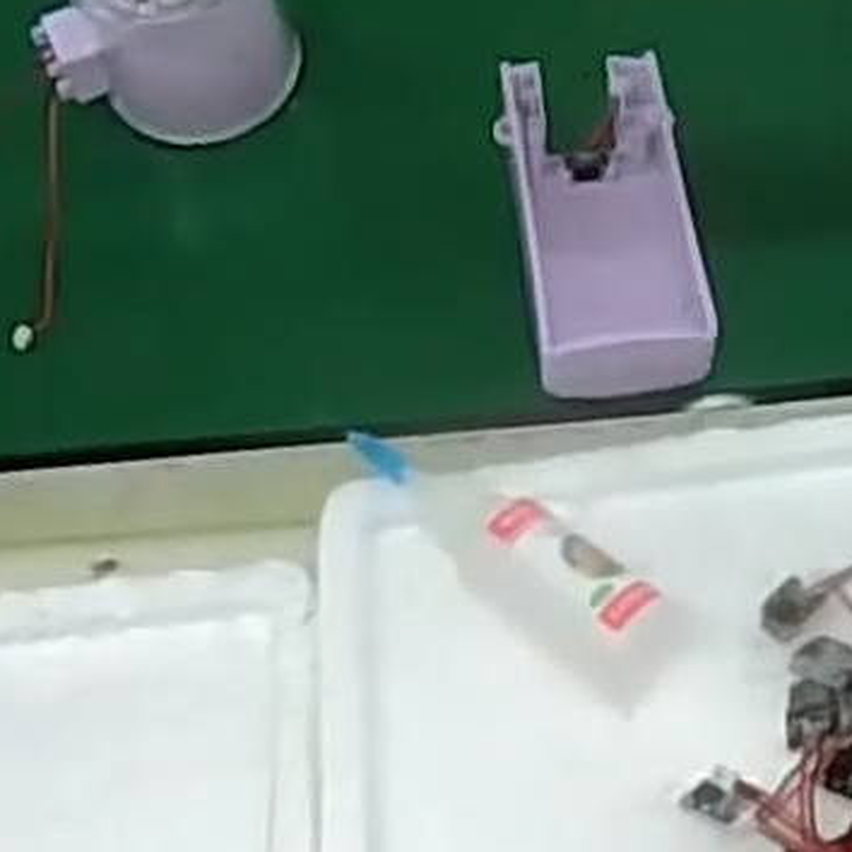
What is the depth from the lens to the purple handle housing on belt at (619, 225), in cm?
43.6
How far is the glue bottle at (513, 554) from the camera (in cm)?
36.1
